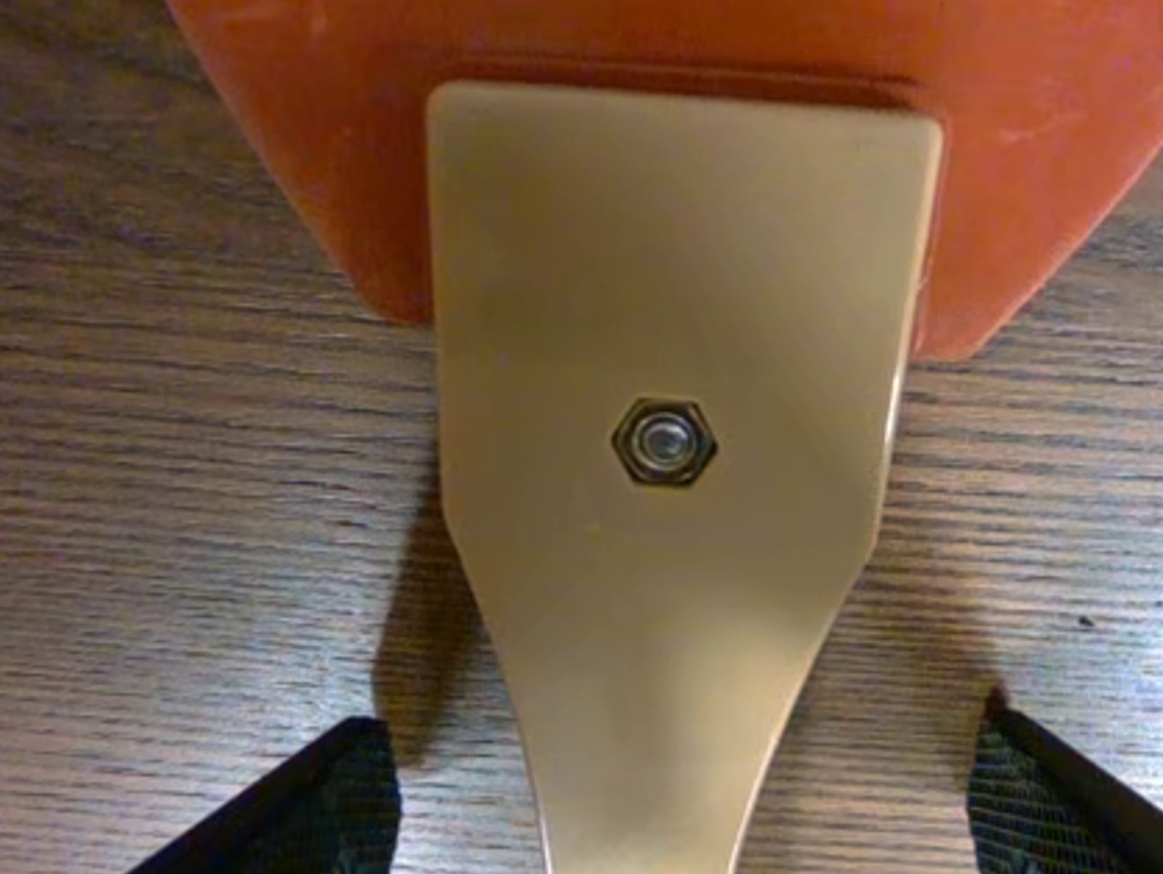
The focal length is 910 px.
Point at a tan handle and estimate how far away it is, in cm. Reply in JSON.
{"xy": [674, 580], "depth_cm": 7.0}
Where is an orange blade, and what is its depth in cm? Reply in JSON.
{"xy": [688, 1], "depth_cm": 5.7}
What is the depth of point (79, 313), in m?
0.082
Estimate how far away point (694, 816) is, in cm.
7.9
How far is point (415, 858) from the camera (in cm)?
10.6
